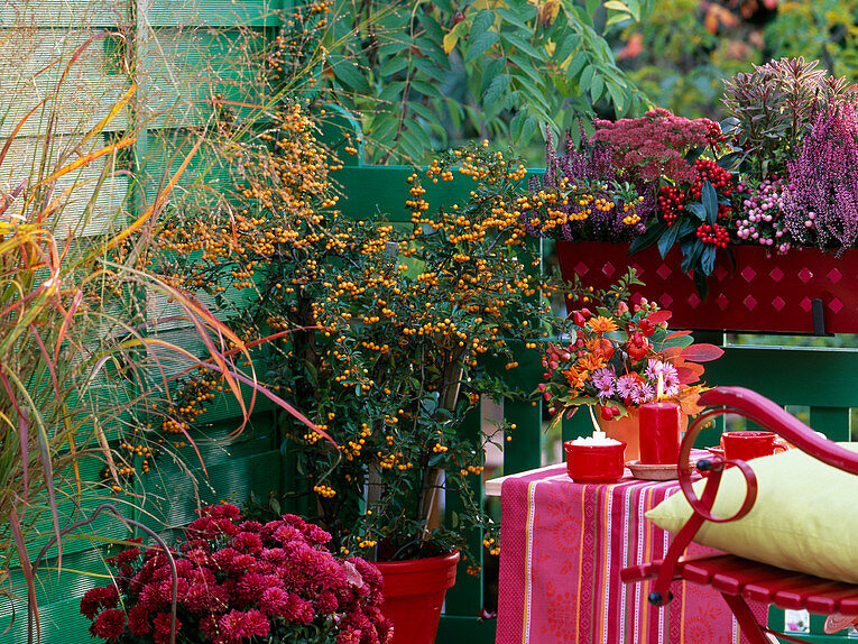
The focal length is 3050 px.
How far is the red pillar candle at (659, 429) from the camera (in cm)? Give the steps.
Edge pixels: (659, 401), (660, 464)
True size ≈ 11.3 cm
Size in the image = √((660 - 659)² + (464 - 401)²) = 63 px
Depth = focal length × true size / size in the image = 3050 × 11.3 / 63 = 547.1 cm
